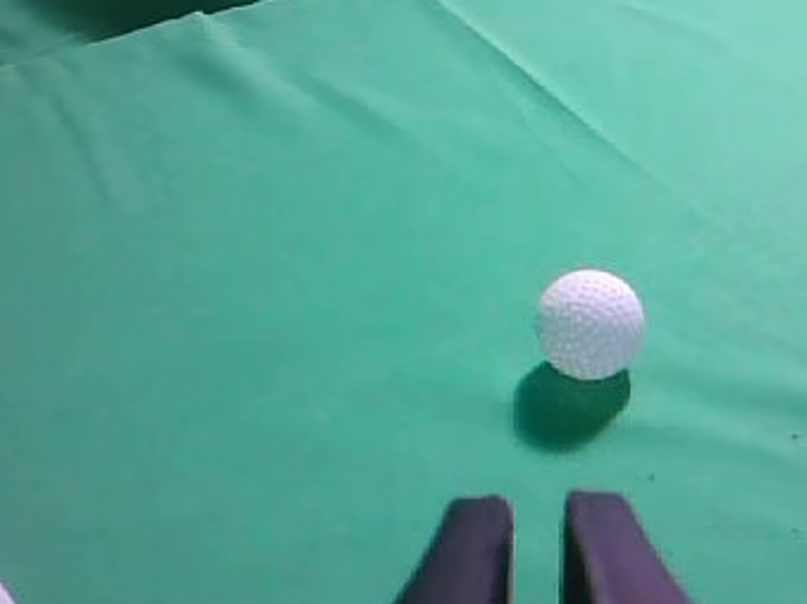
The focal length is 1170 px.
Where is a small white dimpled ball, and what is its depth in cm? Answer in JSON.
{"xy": [593, 321], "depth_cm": 40.7}
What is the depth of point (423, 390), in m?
0.432
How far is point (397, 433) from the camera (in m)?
0.414
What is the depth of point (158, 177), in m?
0.565
